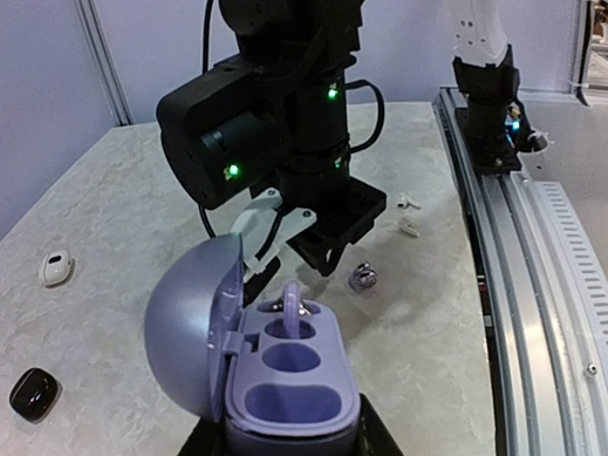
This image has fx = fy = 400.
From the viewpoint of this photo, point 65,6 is 652 mm away.
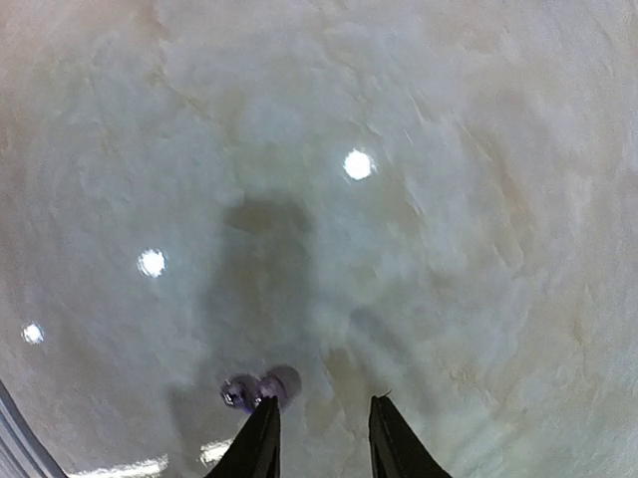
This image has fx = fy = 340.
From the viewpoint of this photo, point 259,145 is 135 mm away.
